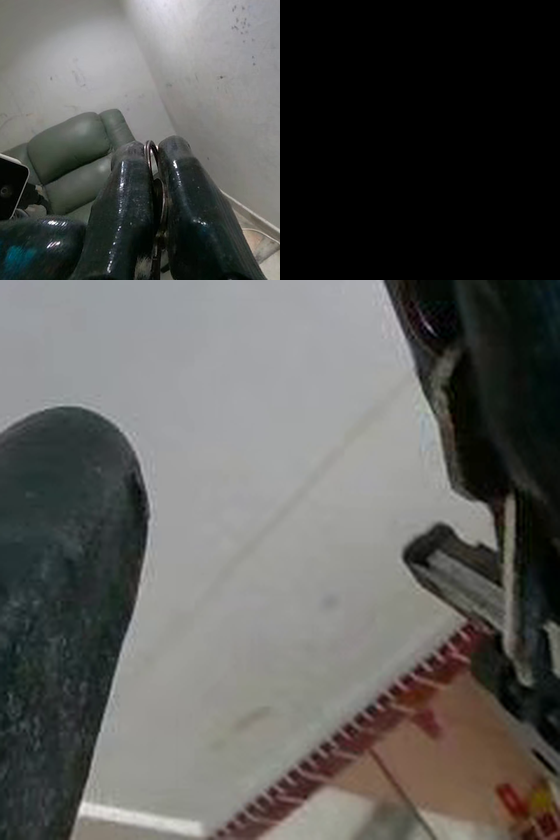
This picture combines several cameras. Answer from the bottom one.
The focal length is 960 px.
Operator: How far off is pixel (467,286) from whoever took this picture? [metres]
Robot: 0.108 metres
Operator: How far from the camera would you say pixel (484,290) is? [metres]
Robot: 0.106 metres
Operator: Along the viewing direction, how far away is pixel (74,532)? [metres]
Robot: 0.079 metres
